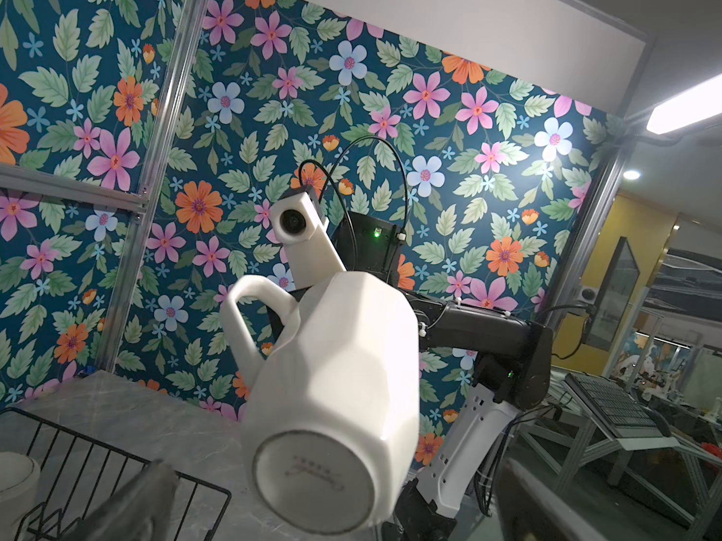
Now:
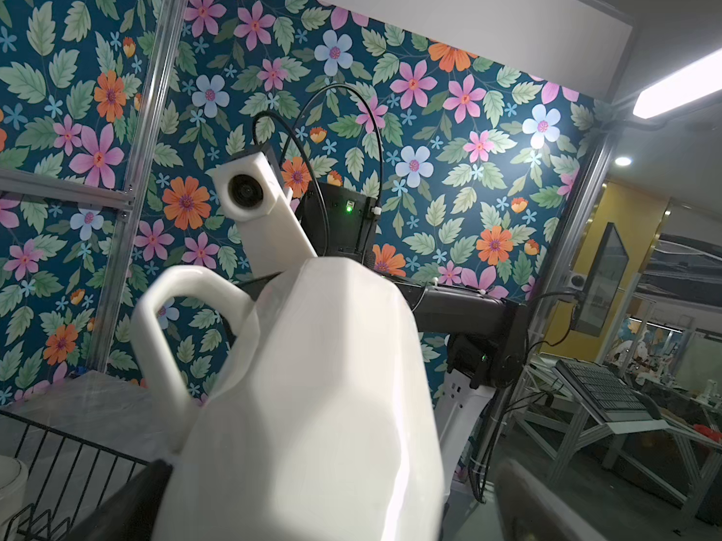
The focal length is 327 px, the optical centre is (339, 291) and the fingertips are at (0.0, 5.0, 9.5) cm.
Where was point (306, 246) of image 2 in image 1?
[337, 264]
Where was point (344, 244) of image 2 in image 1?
[372, 264]
